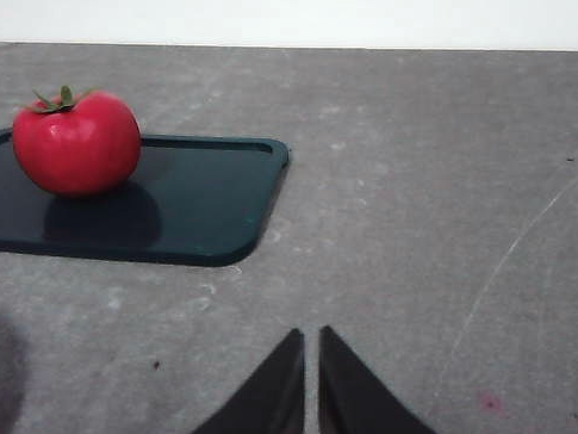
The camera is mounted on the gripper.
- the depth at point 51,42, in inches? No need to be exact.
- 29 inches
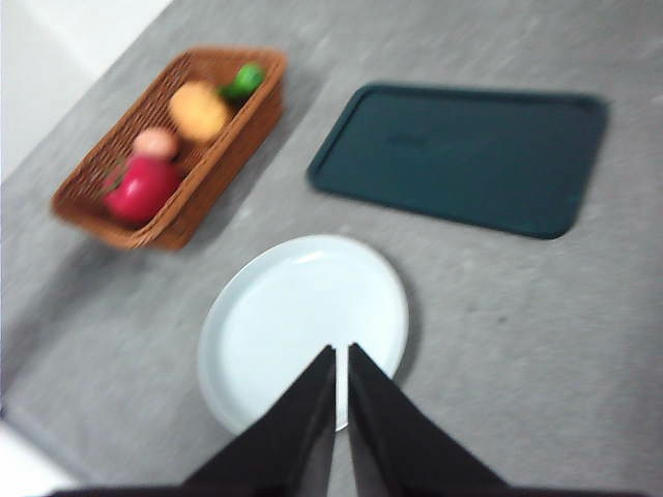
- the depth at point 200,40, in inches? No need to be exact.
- 30 inches
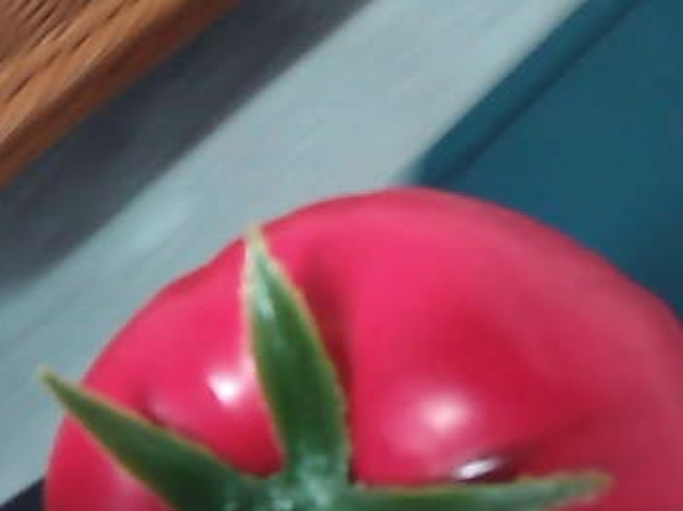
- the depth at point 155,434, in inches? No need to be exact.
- 3 inches
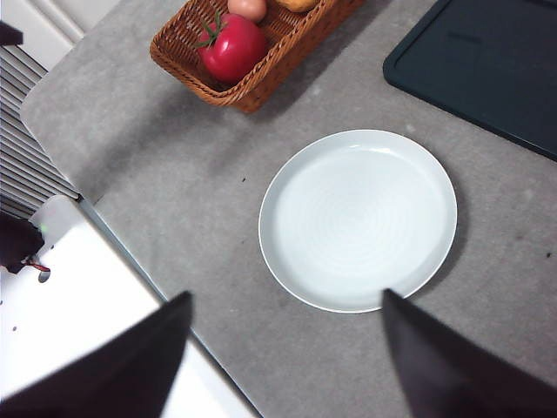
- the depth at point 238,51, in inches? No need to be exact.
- 18 inches
